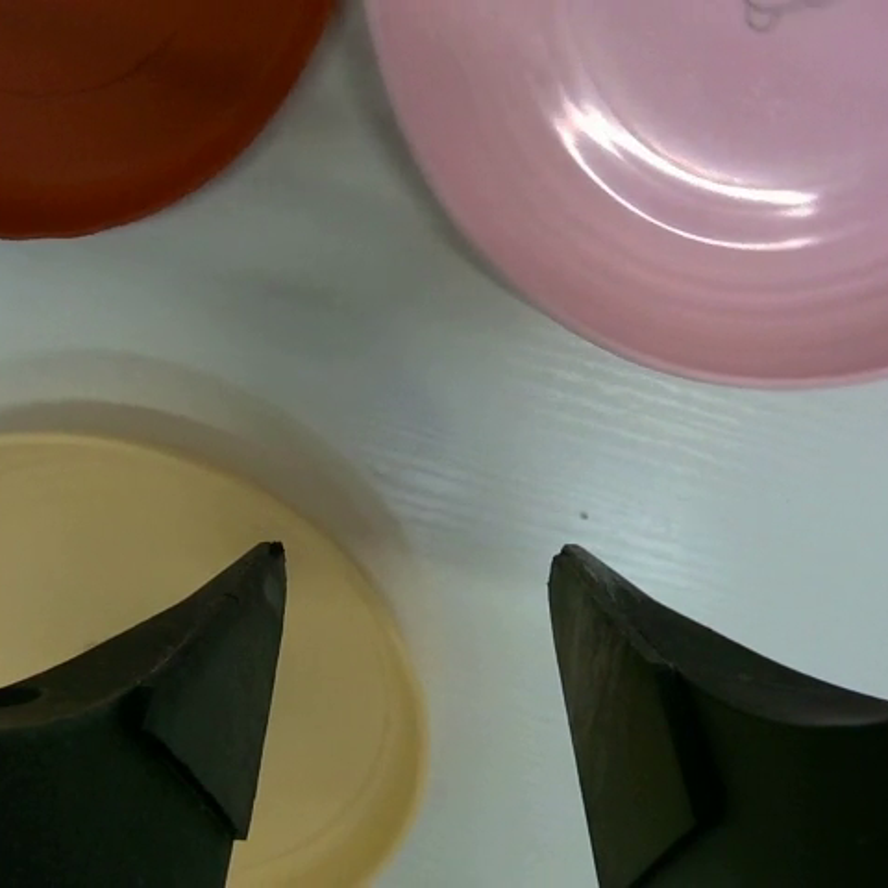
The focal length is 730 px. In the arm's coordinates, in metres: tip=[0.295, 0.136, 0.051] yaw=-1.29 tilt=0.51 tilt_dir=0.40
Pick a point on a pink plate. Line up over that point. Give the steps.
Pink plate: pixel (713, 167)
Spot straight below the gripper: (434, 450)
Gap right in the image ≈ 0.070 m
Gap up in the image ≈ 0.077 m
Image right, in the arm's axes = (cos(yaw), sin(yaw)) = (cos(-1.29), sin(-1.29)) = (0.277, -0.961)
Image up, in the arm's axes = (-sin(yaw), cos(yaw)) = (0.961, 0.277)
Move = gap right × image right + gap up × image up = 0.070 × (0.277, -0.961) + 0.077 × (0.961, 0.277) = (0.093, -0.046) m
Goal = tip + move = (0.295, 0.136) + (0.093, -0.046) = (0.388, 0.090) m
Distance to move = √(0.093² + (-0.046)²) = 0.104 m
Lined up before the move (within 0.02 m)? 0.104 ≥ 0.02, so no
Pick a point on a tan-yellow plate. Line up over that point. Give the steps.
Tan-yellow plate: pixel (49, 631)
Spot straight below the gripper: (434, 450)
Gap right in the image ≈ -0.127 m
Gap up in the image ≈ -0.064 m
Image right, in the arm's axes = (cos(yaw), sin(yaw)) = (cos(-1.29), sin(-1.29)) = (0.277, -0.961)
Image up, in the arm's axes = (-sin(yaw), cos(yaw)) = (0.961, 0.277)
Move = gap right × image right + gap up × image up = -0.127 × (0.277, -0.961) + (-0.064) × (0.961, 0.277) = (-0.097, 0.104) m
Goal = tip + move = (0.295, 0.136) + (-0.097, 0.104) = (0.198, 0.240) m
Distance to move = √((-0.097)² + 0.104²) = 0.142 m
Lined up before the move (within 0.02 m)? 0.142 ≥ 0.02, so no
